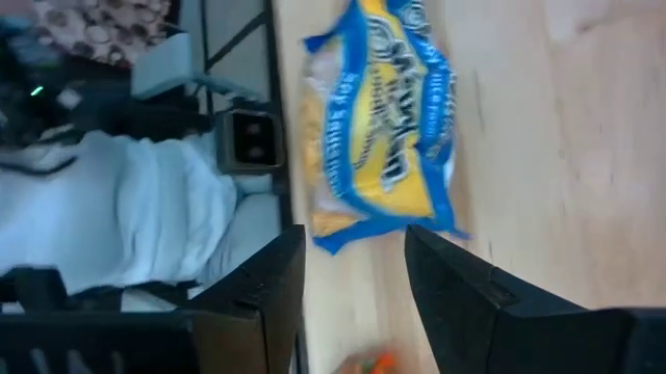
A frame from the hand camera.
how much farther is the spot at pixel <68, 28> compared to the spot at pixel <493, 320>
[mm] by 1829 mm
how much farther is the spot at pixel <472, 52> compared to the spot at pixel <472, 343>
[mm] by 103 mm
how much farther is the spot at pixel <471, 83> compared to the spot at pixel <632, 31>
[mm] by 43 mm
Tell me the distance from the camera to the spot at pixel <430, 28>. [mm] I'd say 188 mm.
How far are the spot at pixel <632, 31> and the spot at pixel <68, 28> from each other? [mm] I get 2526 mm.
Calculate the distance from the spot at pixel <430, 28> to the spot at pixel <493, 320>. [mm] That's roughly 172 mm.
